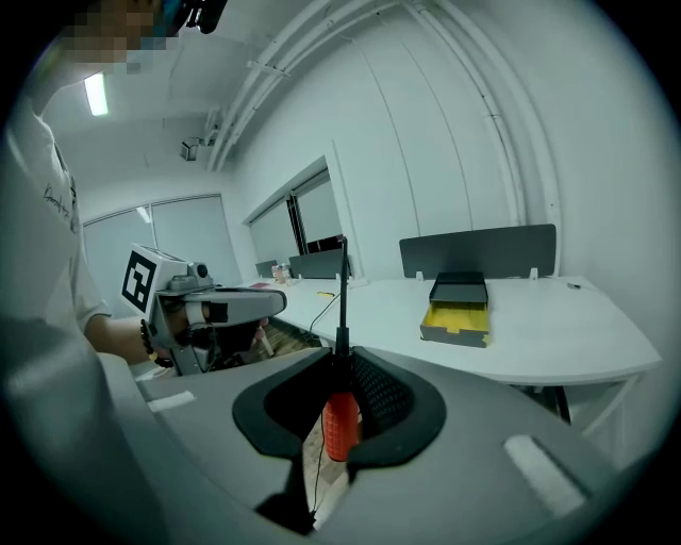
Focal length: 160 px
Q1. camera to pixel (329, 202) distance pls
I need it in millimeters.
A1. Pixel (329, 202) sits about 1482 millimeters away.

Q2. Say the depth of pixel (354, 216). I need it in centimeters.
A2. Close to 115.6 centimeters.

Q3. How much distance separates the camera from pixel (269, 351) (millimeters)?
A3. Roughly 1629 millimeters.

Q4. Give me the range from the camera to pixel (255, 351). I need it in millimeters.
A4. 1773 millimeters or so.

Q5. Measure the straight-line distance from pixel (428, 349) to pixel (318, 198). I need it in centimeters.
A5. roughly 156.8 centimeters

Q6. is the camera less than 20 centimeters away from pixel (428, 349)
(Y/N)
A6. N

